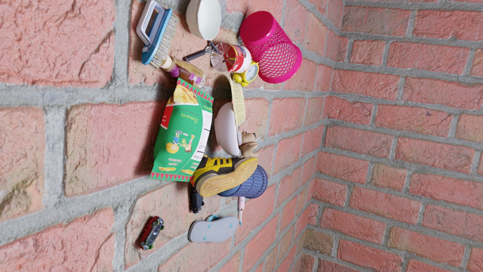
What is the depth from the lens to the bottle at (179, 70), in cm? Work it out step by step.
Edges: (163, 61), (205, 80)
Physical size across the view ≈ 11.7 cm
Size in the image = √((205 − 163)² + (80 − 61)²) = 46 px
Focal length ≈ 350 px
Distance = focal length × physical size ÷ size in the image = 350 × 11.7 ÷ 46 = 89.0 cm
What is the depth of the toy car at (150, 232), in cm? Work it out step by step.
Edges: (160, 217), (141, 248)
Physical size across the view ≈ 9.6 cm
Size in the image = √((160 − 141)² + (248 − 217)²) = 36 px
Distance = focal length × physical size ÷ size in the image = 350 × 9.6 ÷ 36 = 93.3 cm
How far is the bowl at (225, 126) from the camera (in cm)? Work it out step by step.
Edges: (226, 102), (235, 156)
Physical size across the view ≈ 17.8 cm
Size in the image = √((235 − 226)² + (156 − 102)²) = 55 px
Distance = focal length × physical size ÷ size in the image = 350 × 17.8 ÷ 55 = 113.3 cm
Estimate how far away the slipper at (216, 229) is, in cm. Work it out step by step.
Edges: (188, 234), (237, 227)
Physical size across the view ≈ 18.0 cm
Size in the image = √((237 − 188)² + (234 − 227)²) = 49 px
Distance = focal length × physical size ÷ size in the image = 350 × 18.0 ÷ 49 = 128.6 cm
